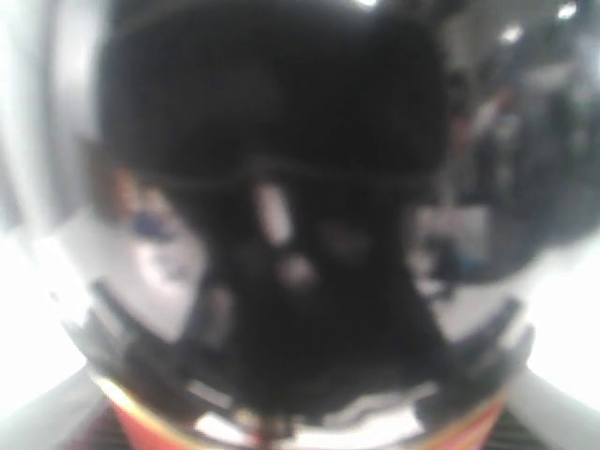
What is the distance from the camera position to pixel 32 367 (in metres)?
0.326

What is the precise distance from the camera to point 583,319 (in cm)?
36.3
